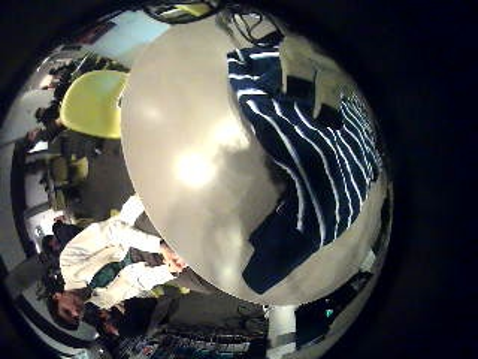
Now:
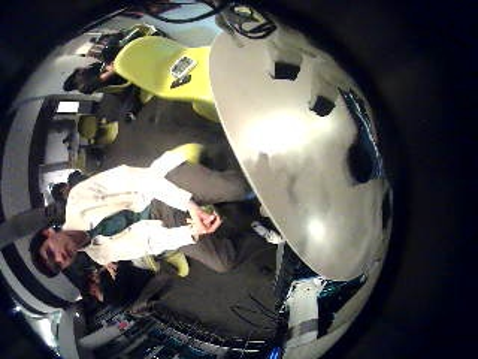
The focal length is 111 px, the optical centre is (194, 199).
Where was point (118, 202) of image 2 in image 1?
[101, 258]
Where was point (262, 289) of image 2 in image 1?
hidden
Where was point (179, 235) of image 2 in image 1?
[163, 271]
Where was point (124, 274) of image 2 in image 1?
[130, 308]
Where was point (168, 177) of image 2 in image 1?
[136, 225]
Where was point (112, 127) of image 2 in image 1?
[82, 164]
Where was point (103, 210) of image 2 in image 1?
[91, 268]
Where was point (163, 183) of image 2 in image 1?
[133, 233]
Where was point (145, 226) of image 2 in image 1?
[132, 270]
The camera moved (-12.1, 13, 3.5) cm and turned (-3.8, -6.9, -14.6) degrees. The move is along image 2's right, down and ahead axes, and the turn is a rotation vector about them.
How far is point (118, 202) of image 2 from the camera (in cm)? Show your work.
Same point in image 1: (101, 258)
Lens distortion: too large to triangulate
Estimated depth: about 43.2 cm
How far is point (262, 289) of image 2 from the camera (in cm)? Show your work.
Same point in image 1: hidden, so can't triangulate
Estimated depth: about 92.7 cm
